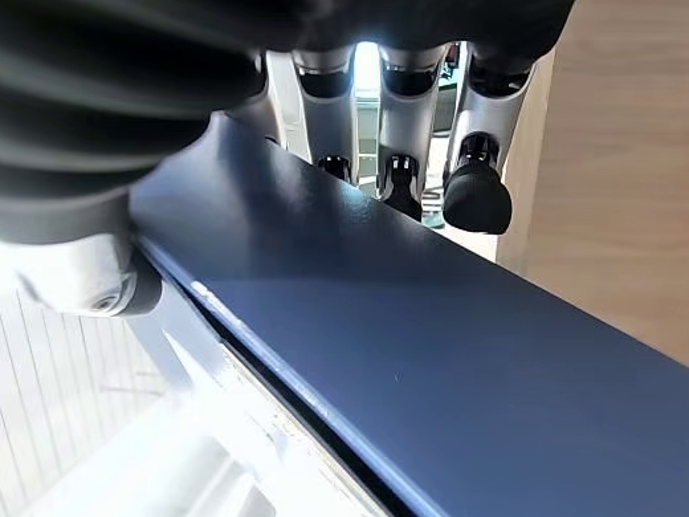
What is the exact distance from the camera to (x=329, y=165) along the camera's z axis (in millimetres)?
142

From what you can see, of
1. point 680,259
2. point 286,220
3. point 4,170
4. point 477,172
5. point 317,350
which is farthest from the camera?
point 680,259

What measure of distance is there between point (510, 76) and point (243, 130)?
7.8 centimetres

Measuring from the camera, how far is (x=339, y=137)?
0.446 ft

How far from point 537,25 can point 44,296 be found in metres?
0.12

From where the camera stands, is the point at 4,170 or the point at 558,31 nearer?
the point at 4,170

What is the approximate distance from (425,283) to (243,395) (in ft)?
0.17

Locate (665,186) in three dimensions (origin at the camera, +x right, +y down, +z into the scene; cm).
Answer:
(42.9, -9.6, 59.4)

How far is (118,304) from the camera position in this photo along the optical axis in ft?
0.32

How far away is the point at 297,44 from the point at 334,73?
1.75 inches

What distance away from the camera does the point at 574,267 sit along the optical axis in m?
0.64

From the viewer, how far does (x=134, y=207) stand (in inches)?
4.01

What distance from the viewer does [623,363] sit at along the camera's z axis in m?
0.08

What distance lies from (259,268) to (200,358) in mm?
32

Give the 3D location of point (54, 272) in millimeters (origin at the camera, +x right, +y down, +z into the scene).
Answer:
(-59, 3, 82)

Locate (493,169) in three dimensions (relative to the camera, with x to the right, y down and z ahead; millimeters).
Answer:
(47, -28, 137)

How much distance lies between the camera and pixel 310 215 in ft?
0.36

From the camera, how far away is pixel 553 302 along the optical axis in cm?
9.3

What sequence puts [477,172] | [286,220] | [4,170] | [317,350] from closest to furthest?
[4,170] → [317,350] → [286,220] → [477,172]

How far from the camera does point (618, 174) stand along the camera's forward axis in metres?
0.60

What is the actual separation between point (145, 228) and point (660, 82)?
0.68 m

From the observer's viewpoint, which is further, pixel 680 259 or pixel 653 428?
pixel 680 259

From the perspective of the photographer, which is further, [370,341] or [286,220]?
[286,220]
